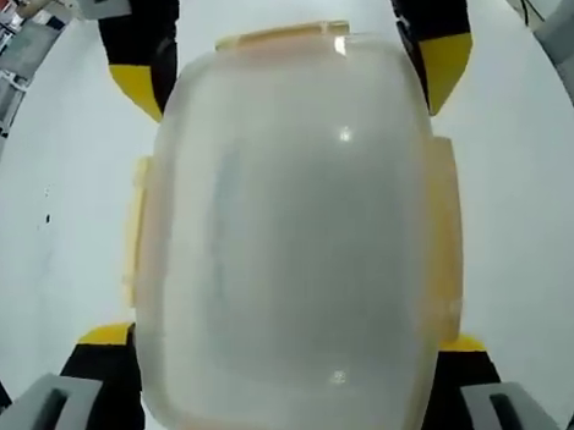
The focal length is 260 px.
The depth of the spot at (476, 230) is 125 millimetres.
Relative to the camera, the spot at (91, 303) sits at a depth of 182 millimetres.
A string stretched from the spot at (91, 171) to the spot at (492, 244) would measure 351 millimetres.
